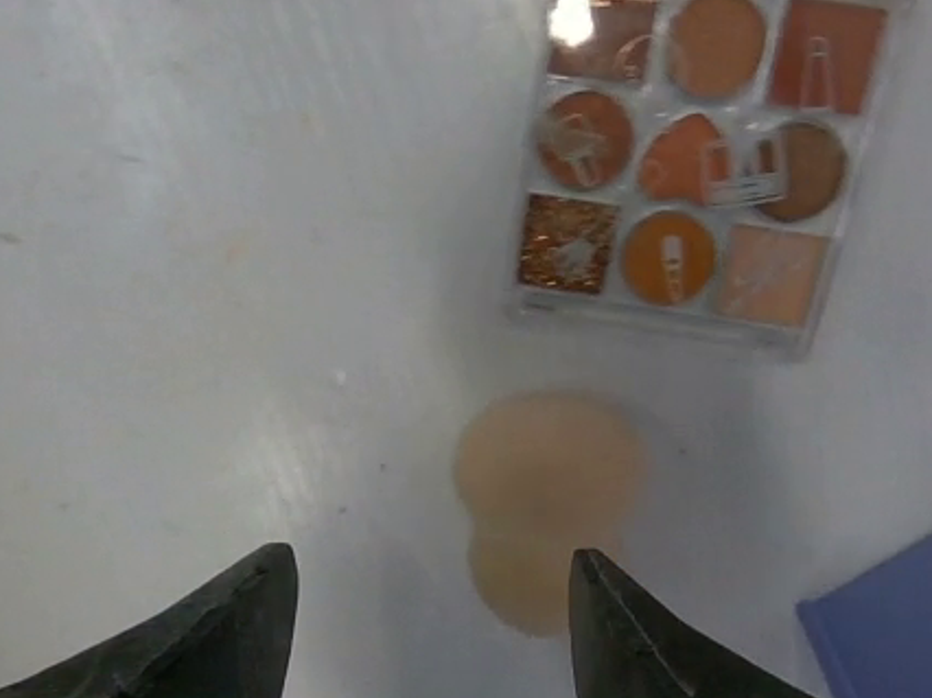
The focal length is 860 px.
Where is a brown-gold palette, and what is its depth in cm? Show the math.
Position in the image: (712, 97)
Endpoints: (534, 118), (859, 174)
Apparent size = √((859 - 534)² + (174 - 118)²) = 330 px
True size ≈ 6.6 cm
Distance from the camera = focal length · true size / apparent size = 860 · 6.6 / 330 = 17.2 cm
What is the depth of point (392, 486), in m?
0.21
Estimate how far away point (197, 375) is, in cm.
20.5
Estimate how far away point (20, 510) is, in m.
0.22
